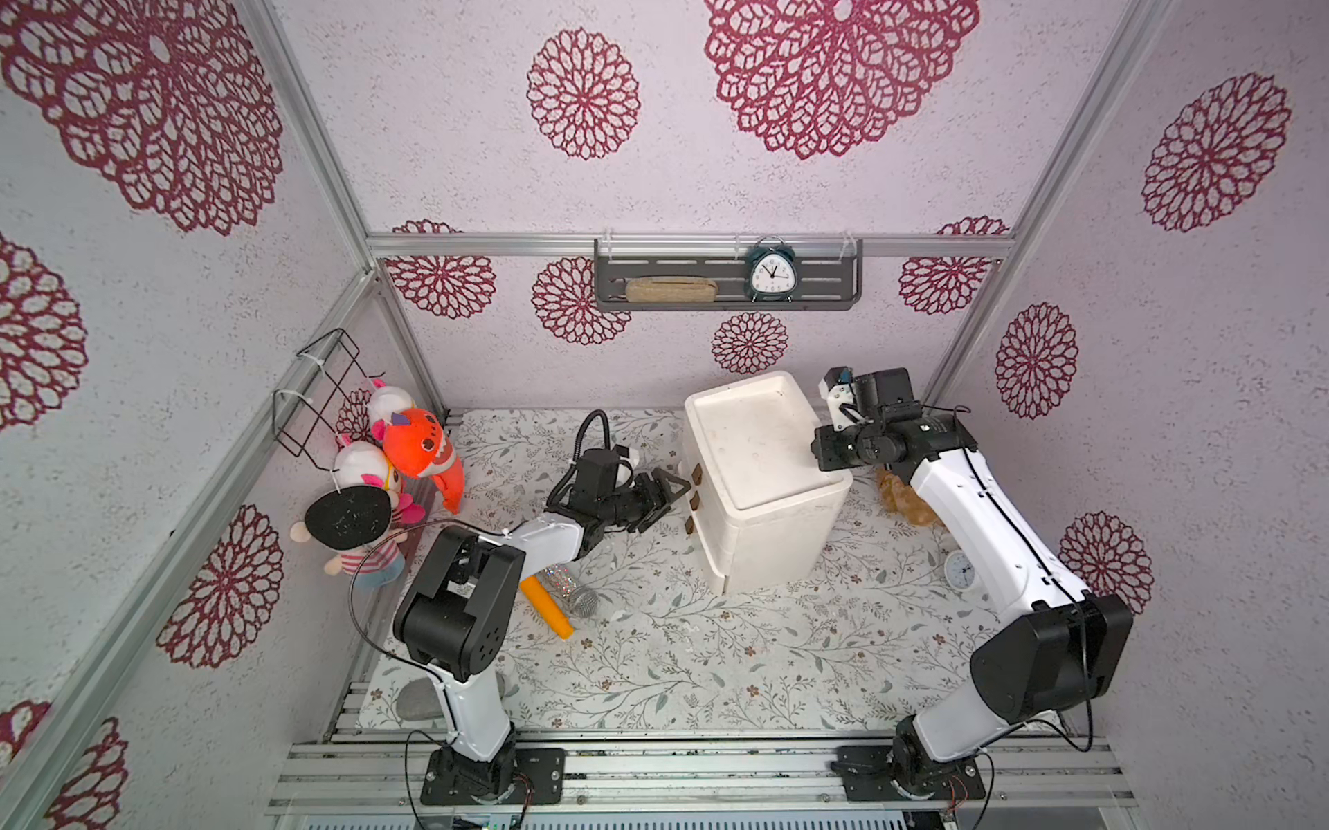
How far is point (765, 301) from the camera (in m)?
0.930
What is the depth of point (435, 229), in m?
0.942
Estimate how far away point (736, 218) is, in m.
0.926
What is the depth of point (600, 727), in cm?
80.7
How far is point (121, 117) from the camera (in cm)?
53.3
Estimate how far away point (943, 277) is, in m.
1.027
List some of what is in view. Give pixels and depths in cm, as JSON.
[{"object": "orange microphone", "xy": [537, 593], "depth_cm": 92.0}, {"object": "white three-drawer cabinet", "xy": [768, 510], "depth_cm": 76.0}, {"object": "glitter silver microphone", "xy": [576, 603], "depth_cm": 88.6}, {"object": "red orange plush fish", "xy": [417, 445], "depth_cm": 90.4}, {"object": "black haired plush doll", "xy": [354, 521], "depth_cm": 77.8}, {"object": "grey oval sponge", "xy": [417, 700], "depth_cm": 79.7}]
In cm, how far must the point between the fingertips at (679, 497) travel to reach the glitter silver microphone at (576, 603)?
25.6
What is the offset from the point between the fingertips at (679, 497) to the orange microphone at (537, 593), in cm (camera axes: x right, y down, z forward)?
-25.4, 17.0, -1.2
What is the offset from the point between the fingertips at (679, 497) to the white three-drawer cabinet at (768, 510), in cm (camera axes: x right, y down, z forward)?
12.6, 0.7, -17.2
